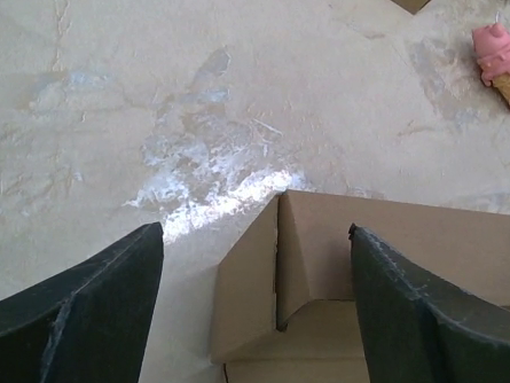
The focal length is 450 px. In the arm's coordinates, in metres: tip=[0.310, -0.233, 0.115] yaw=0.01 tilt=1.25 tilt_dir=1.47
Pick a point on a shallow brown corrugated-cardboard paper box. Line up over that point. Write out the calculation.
Shallow brown corrugated-cardboard paper box: pixel (289, 358)
Where the gripper would land: (201, 278)
Error right in the picture ≈ 0.049 m
Error up in the picture ≈ -0.040 m
Picture right, in the arm's axes = (cos(yaw), sin(yaw)) = (cos(0.01), sin(0.01)) = (1.000, 0.010)
Picture up, in the arm's axes = (-sin(yaw), cos(yaw)) = (-0.010, 1.000)
Move = error right × picture right + error up × picture up = 0.049 × (1.000, 0.010) + (-0.040) × (-0.010, 1.000) = (0.049, -0.040) m
New position = tip + move = (0.310, -0.233) + (0.049, -0.040) = (0.359, -0.273) m
Distance to move = √(0.049² + (-0.040)²) = 0.063 m
Lined up to begin with (within 0.02 m)? 0.063 ≥ 0.02, so no
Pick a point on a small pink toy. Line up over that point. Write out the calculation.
Small pink toy: pixel (508, 63)
Where the gripper would land: (201, 278)
Error right in the picture ≈ 0.218 m
Error up in the picture ≈ 0.164 m
Picture right, in the arm's axes = (cos(yaw), sin(yaw)) = (cos(0.01), sin(0.01)) = (1.000, 0.010)
Picture up, in the arm's axes = (-sin(yaw), cos(yaw)) = (-0.010, 1.000)
Move = error right × picture right + error up × picture up = 0.218 × (1.000, 0.010) + 0.164 × (-0.010, 1.000) = (0.216, 0.166) m
New position = tip + move = (0.310, -0.233) + (0.216, 0.166) = (0.526, -0.067) m
Distance to move = √(0.216² + 0.166²) = 0.272 m
Lined up to begin with (within 0.02 m)? 0.272 ≥ 0.02, so no
